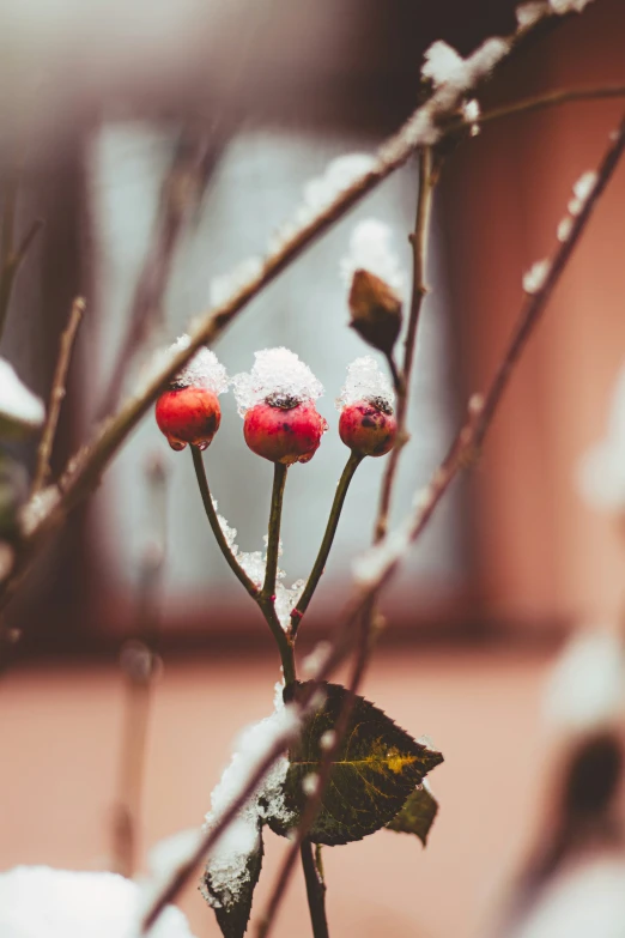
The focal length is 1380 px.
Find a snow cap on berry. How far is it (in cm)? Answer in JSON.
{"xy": [275, 380], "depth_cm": 22.9}
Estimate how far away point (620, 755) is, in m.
0.139
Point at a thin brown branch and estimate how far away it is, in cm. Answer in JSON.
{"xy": [411, 334], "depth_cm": 19.2}
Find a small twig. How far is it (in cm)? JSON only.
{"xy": [138, 679], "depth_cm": 30.1}
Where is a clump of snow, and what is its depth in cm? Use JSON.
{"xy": [258, 804], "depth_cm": 22.0}
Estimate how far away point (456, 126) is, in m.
0.198
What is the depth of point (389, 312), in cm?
19.1
